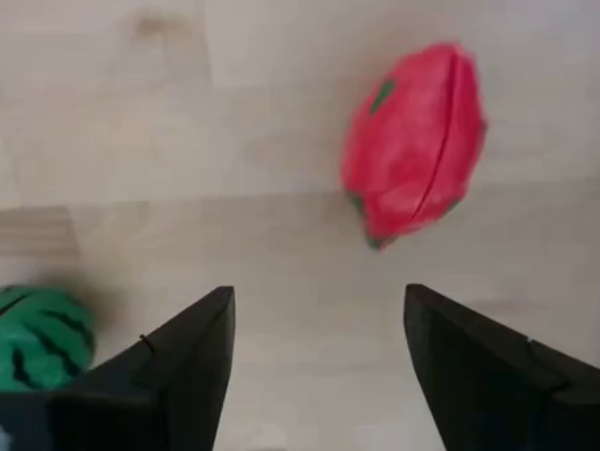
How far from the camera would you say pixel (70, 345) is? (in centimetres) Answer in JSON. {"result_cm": 18.3}
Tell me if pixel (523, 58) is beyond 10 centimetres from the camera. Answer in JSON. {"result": true}
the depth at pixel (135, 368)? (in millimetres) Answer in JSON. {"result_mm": 62}
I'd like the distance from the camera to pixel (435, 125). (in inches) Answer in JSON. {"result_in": 5.5}
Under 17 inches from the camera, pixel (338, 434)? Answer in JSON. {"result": true}
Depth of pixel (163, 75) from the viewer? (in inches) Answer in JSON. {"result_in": 6.8}
